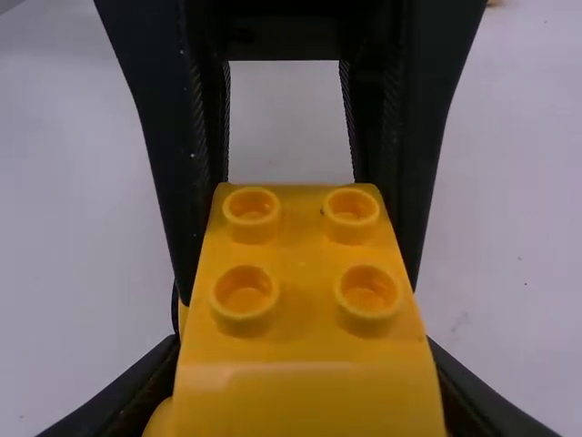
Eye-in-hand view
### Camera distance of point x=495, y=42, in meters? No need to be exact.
0.29 m

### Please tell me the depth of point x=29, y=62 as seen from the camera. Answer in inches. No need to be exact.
9 in

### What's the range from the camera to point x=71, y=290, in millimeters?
119 mm

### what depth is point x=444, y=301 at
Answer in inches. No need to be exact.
5 in

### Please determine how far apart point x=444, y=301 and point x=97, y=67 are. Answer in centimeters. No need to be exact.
25 cm

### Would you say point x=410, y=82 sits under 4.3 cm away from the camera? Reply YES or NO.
NO

